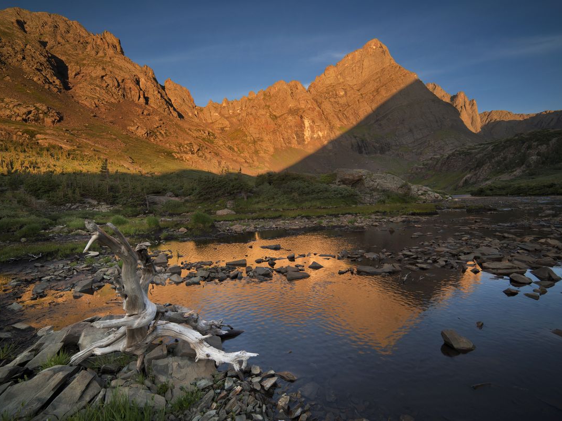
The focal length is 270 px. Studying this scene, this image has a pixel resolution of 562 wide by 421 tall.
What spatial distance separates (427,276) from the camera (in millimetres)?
18894

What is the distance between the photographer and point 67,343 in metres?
9.36

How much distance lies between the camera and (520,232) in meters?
31.6

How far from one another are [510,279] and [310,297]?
13271mm

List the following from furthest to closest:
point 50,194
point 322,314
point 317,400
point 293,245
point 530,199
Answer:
1. point 530,199
2. point 50,194
3. point 293,245
4. point 322,314
5. point 317,400

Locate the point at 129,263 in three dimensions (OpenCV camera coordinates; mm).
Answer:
(-4494, 1569, 8174)

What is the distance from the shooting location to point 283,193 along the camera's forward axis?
73941 millimetres

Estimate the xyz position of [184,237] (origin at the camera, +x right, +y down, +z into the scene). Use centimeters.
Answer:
(-1300, 369, 3731)

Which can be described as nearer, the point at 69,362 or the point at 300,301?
the point at 69,362

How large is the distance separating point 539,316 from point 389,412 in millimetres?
10607

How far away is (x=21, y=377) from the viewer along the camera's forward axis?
786 cm

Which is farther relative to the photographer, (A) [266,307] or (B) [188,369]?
(A) [266,307]

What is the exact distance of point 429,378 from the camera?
901 cm

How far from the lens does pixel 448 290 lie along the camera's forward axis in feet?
53.5

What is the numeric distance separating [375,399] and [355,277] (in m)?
11.7

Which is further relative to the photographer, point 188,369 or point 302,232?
point 302,232

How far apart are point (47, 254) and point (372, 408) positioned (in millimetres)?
30659

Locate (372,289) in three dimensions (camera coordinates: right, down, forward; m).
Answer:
(5.74, 5.00, 17.03)

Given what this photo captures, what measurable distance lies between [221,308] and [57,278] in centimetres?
1362

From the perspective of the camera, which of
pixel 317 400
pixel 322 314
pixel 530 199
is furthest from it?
pixel 530 199

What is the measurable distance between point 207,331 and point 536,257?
25.4 metres

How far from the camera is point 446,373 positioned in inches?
363

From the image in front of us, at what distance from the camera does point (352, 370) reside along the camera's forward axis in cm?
951
